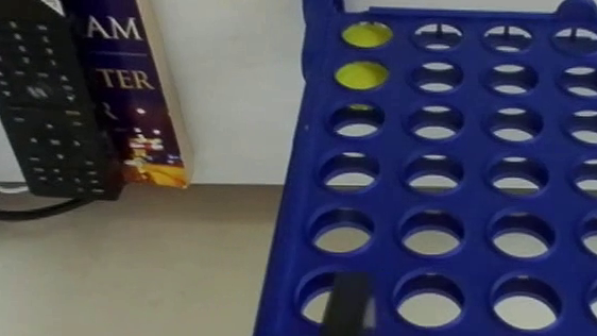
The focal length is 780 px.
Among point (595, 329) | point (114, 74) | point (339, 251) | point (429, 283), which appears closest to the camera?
point (595, 329)

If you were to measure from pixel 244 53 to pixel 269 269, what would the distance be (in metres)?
0.228

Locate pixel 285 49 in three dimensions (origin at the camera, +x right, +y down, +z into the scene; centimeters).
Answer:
(-0.7, -7.1, 48.1)

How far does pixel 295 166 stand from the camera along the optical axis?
32.2 centimetres

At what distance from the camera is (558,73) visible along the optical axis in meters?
0.350

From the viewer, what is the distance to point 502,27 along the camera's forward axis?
0.385 metres

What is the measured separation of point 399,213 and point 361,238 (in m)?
0.019

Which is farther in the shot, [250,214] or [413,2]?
[250,214]

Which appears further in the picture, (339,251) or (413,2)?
(413,2)

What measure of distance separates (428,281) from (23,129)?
0.954ft

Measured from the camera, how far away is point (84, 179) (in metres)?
0.504

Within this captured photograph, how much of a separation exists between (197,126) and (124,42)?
3.57 inches

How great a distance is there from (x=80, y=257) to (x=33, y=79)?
0.588 feet

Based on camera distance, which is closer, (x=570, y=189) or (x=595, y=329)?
(x=595, y=329)

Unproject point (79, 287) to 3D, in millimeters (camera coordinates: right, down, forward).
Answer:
(-149, 84, 576)

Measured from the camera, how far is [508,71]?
0.361 metres

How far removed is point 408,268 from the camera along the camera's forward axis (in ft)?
0.922

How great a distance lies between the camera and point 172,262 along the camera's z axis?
585mm

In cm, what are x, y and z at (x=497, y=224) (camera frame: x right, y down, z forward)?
(7.7, 2.2, 29.5)

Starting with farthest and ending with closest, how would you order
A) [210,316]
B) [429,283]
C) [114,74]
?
[210,316], [114,74], [429,283]

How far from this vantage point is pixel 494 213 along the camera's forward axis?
0.296 metres

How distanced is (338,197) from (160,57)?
209mm

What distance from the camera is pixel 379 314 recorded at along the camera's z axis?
0.883ft
